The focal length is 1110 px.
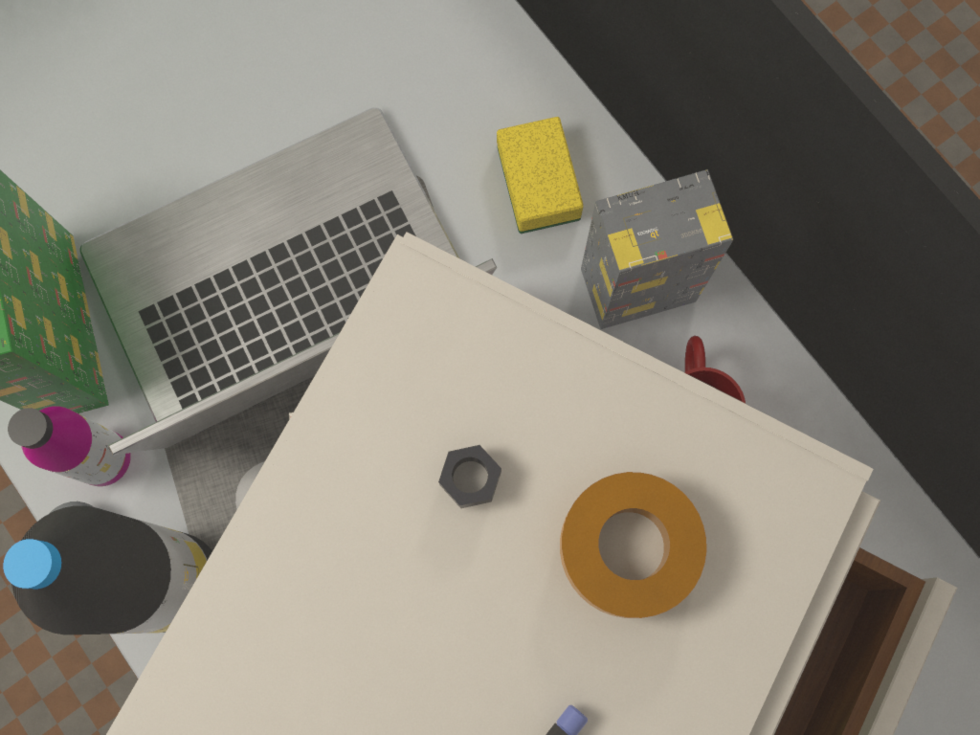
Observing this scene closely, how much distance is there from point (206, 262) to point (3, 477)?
111.3 cm

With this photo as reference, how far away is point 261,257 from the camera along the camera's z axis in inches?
41.24

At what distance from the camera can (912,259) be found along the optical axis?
1.002 meters

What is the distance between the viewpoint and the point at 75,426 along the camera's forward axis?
0.902m

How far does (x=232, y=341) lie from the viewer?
3.378 ft

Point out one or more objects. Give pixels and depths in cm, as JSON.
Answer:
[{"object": "bottle", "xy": [68, 445], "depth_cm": 89.4}, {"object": "laptop", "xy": [256, 274], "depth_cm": 104.5}]

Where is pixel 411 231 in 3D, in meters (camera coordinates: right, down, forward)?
(-0.075, -0.129, 1.052)

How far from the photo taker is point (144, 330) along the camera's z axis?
1034 millimetres

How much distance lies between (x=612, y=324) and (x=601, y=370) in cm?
50.9

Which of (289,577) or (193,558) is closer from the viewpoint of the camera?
(289,577)

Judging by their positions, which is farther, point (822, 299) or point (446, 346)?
point (822, 299)

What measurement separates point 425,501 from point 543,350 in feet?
0.301

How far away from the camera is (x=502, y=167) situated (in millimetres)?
1076

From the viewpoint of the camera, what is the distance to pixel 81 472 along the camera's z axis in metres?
0.941

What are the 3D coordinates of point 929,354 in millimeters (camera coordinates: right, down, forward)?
(428, -13, 1084)

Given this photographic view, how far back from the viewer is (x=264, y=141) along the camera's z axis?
42.95 inches

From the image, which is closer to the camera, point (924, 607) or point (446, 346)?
point (446, 346)

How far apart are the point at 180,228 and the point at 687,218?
0.483m
